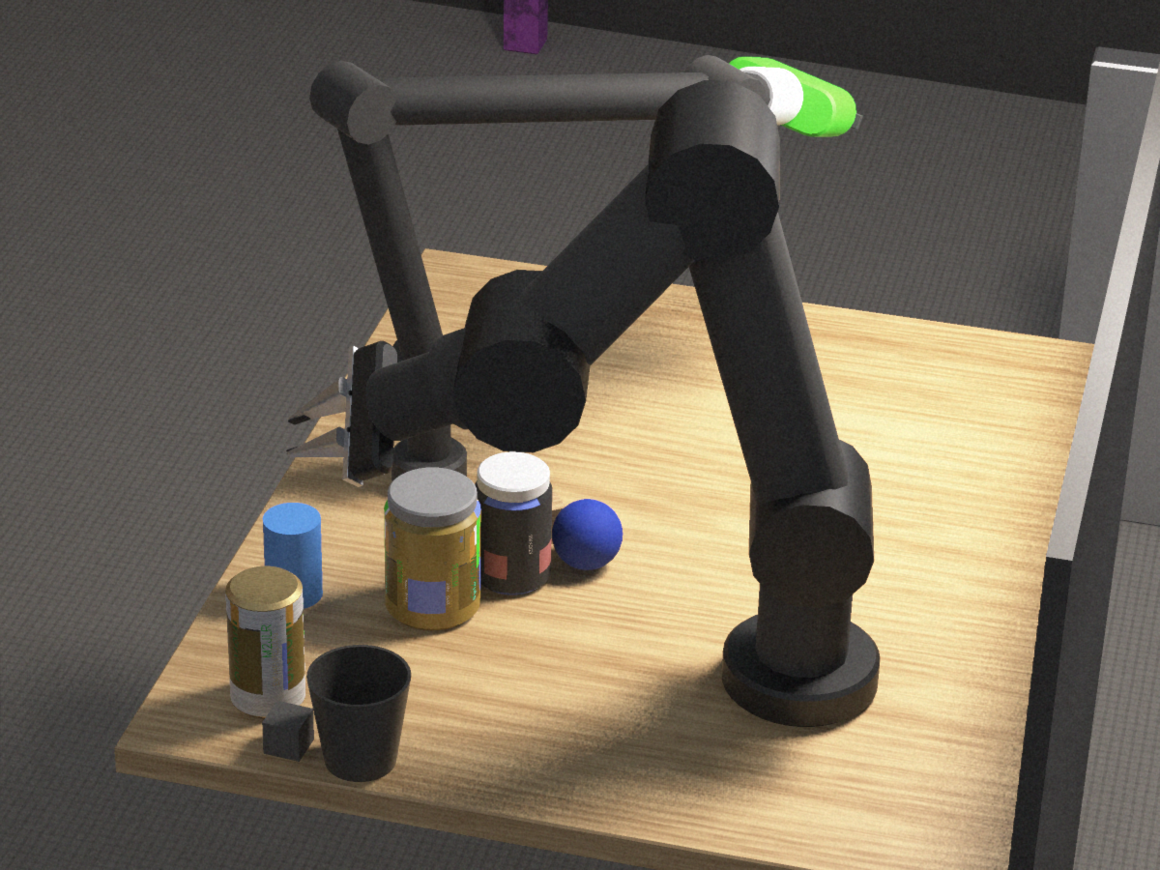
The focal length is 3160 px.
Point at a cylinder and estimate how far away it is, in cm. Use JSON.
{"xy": [296, 545], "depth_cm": 287.0}
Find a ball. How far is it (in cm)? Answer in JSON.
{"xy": [587, 534], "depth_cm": 293.0}
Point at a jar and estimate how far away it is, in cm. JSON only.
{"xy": [514, 522], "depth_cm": 288.5}
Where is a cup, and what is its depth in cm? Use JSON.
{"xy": [359, 709], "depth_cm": 263.8}
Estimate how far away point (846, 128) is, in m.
3.084
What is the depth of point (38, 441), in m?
4.621
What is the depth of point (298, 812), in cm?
390.9
